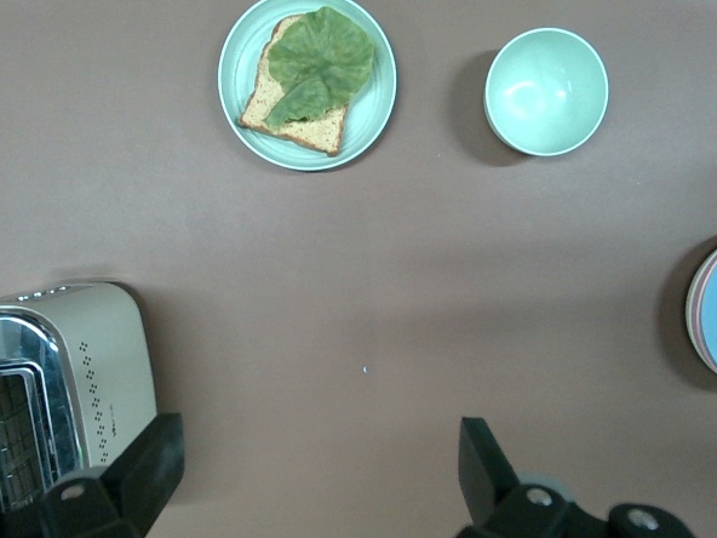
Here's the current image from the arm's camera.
1. How far away does the spot at pixel (619,522) sit from the point where this was shot? Answer in meters. Tell me briefly.
The camera sees the spot at pixel (619,522) at a depth of 0.098 metres.
2. How far away does the spot at pixel (213,388) sit from the point where this was shot? Answer in meters. Tell me briefly.
The camera sees the spot at pixel (213,388) at a depth of 0.570 metres.
3. How far away does the spot at pixel (282,327) sit from the point where this was shot? Answer in meters. Tell me briefly.
The camera sees the spot at pixel (282,327) at a depth of 0.566 metres.
4. How far away does the spot at pixel (332,161) sit from the point where this was shot? Answer in meters. Tell me briefly.
The camera sees the spot at pixel (332,161) at a depth of 0.539 metres.
5. How far away does the spot at pixel (282,124) sit from the point where this was shot? Answer in meters. Tell me briefly.
The camera sees the spot at pixel (282,124) at a depth of 0.517 metres.
6. How far away does the spot at pixel (205,502) sit from the point where this was shot? Answer in meters. Tell me briefly.
The camera sees the spot at pixel (205,502) at a depth of 0.584 metres.
7. For this image, determine the depth of the spot at pixel (161,239). Answer in meters. Tell me briefly.
From the lens, the spot at pixel (161,239) is about 0.548 metres away.
